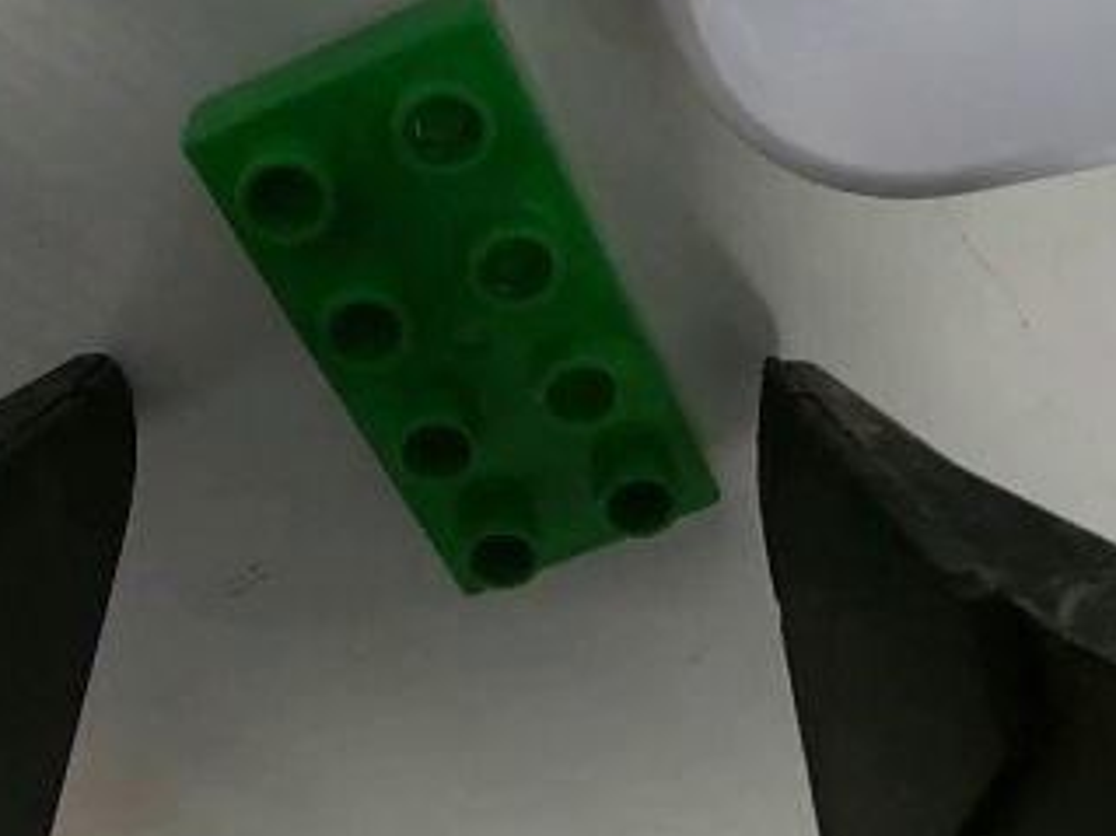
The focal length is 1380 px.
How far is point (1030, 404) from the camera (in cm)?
15.9
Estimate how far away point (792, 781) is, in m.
0.188
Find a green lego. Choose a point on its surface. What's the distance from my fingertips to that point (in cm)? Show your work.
Where the fingertips would meet: pixel (438, 388), depth ≈ 14.9 cm
Green lego: pixel (386, 176), depth ≈ 13.0 cm
Ahead = object depth − fingertip depth = 13.0 − 14.9 = -1.9 cm
Right of the fingertips ≈ -0.4 cm
Down from the fingertips ≈ -2.2 cm
Total distance = √(ahead² + right² + down²) = √((-1.9)² + (-0.4)² + (-2.2)²) = 2.9 cm
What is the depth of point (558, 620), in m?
0.171
